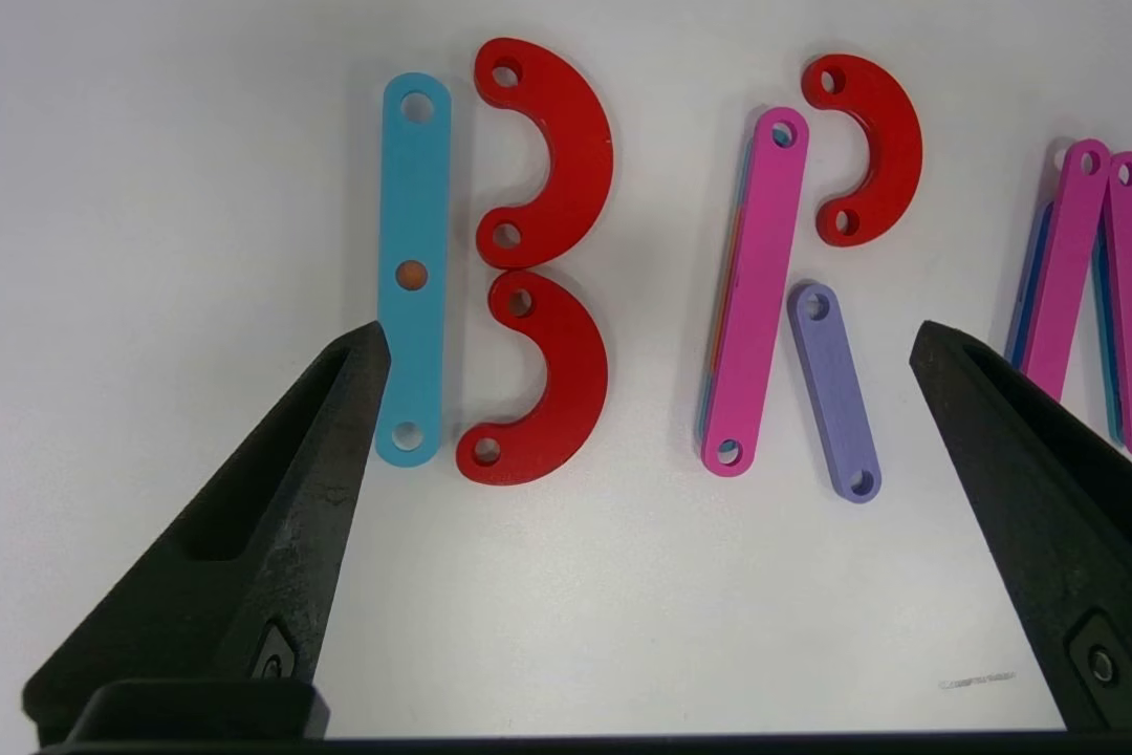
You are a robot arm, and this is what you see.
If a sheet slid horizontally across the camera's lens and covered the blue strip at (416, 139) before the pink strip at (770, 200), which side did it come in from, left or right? left
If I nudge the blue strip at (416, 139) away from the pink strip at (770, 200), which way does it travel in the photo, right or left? left
